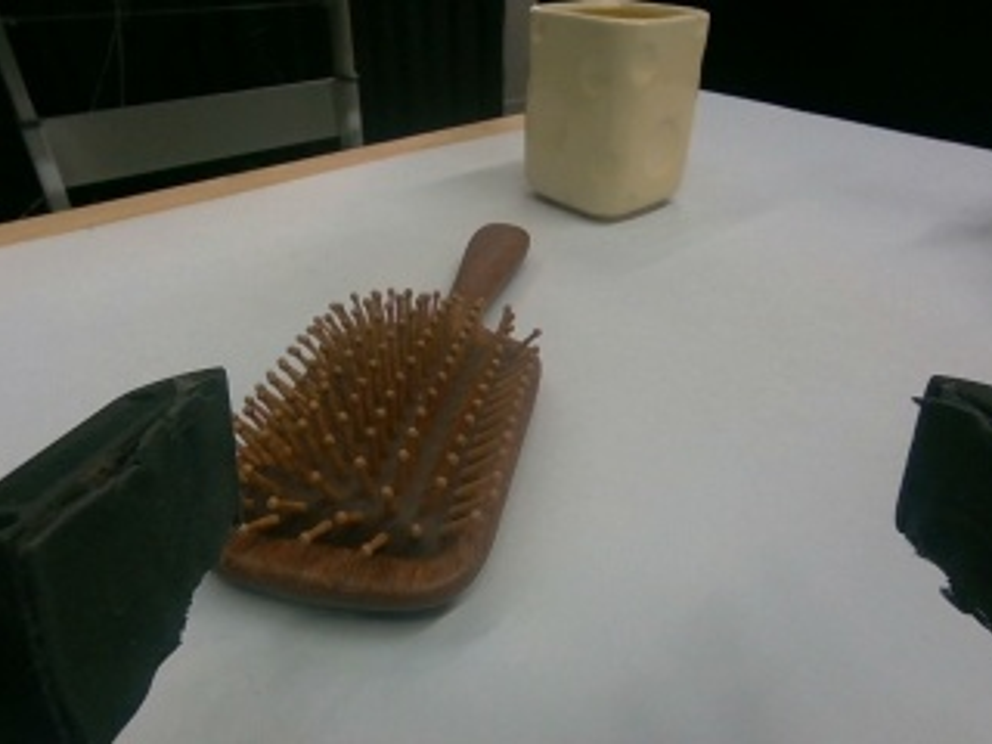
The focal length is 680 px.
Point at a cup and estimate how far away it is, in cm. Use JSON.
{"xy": [615, 103], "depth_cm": 36.2}
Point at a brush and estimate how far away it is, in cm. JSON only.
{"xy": [395, 447], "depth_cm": 18.9}
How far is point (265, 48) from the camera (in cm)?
186.9
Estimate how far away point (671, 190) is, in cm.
42.2
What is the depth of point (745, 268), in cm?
35.8
